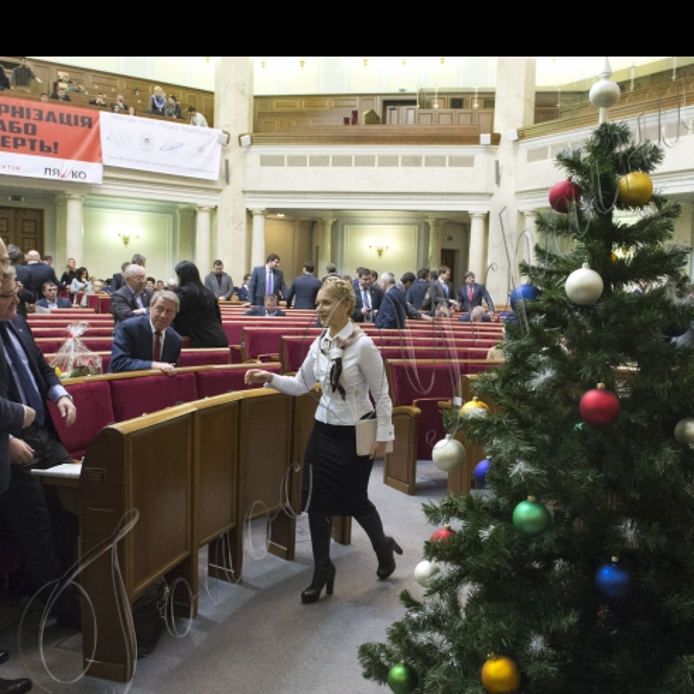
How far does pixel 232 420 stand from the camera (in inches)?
139

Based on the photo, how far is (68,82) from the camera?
709 inches

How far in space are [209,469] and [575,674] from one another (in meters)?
1.89

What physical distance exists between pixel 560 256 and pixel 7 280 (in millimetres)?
2005

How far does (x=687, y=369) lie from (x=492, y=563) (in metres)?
0.64

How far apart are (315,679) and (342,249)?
18.9 m

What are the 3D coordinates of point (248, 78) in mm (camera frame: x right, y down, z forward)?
(-2278, -6182, 18343)

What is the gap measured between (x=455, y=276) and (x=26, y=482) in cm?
1830

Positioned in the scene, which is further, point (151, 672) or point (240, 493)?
point (240, 493)

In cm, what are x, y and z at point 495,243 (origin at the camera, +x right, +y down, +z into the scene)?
(332, -230, 1749)

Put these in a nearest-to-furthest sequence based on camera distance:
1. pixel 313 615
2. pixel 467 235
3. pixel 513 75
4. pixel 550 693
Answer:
pixel 550 693
pixel 313 615
pixel 513 75
pixel 467 235

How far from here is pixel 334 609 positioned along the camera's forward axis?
328cm

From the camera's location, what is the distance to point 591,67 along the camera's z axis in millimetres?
21404

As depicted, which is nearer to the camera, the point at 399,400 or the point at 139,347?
the point at 139,347

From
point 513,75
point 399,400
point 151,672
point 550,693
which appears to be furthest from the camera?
point 513,75

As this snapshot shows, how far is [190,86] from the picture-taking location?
22.4 m

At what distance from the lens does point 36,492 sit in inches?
113

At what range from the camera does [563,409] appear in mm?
1880

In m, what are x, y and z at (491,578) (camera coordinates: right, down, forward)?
(0.35, 0.57, 1.87)

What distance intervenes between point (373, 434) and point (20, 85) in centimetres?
1683

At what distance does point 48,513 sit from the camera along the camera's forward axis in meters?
3.02

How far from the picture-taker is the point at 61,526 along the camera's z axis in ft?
10.4
